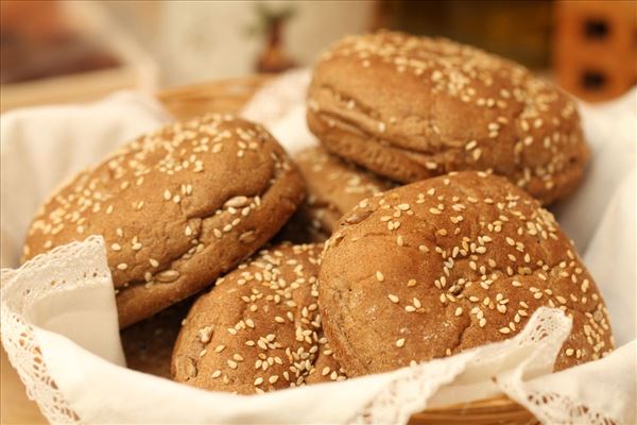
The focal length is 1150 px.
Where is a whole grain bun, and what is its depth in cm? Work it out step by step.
Pixel: (452, 275)
Edge pixels: (321, 279), (588, 273)
Apparent span = sqrt((588 - 321)^2 + (279 - 273)^2) = 267 px
Real span: about 9.3 cm
Distance = focal length * real span / apparent span = 1150 * 9.3 / 267 = 40.1 cm
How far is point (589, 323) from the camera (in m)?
0.41
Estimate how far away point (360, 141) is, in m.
0.46
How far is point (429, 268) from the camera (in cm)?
39.4
